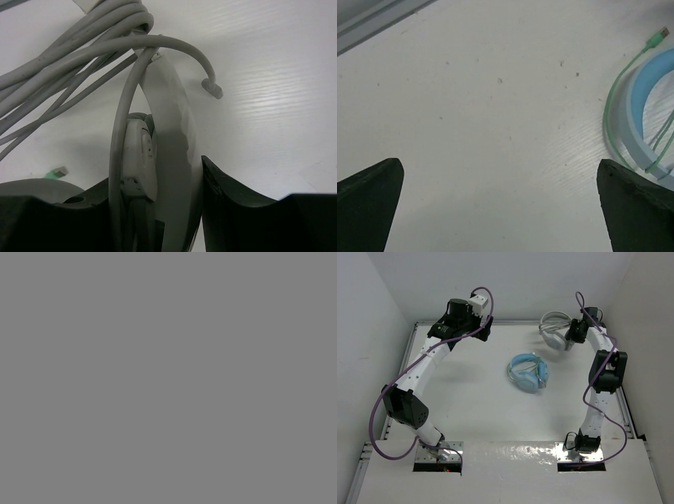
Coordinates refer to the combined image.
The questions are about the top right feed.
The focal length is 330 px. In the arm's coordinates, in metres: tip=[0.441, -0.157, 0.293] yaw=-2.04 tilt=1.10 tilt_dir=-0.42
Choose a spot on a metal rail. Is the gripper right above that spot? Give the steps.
Metal rail: at (392, 9)
Spot straight below the gripper: (525, 187)
Offset right in the image: about -0.205 m
Offset up in the image: about 0.274 m
Image right, in the arm's axes = (cos(yaw), sin(yaw)) = (cos(-2.04), sin(-2.04)) = (-0.452, -0.892)
Image up, in the arm's axes = (-sin(yaw), cos(yaw)) = (0.892, -0.452)
Move = offset right * image right + offset up * image up = -0.205 * (-0.452, -0.892) + 0.274 * (0.892, -0.452) = (0.337, 0.059) m
Goal = tip + move = (0.441, -0.157) + (0.337, 0.059) = (0.778, -0.098) m
Distance to move = sqrt(0.337^2 + 0.059^2) = 0.342 m
Lined up (within 0.02 m)? 0.342 >= 0.02, so no
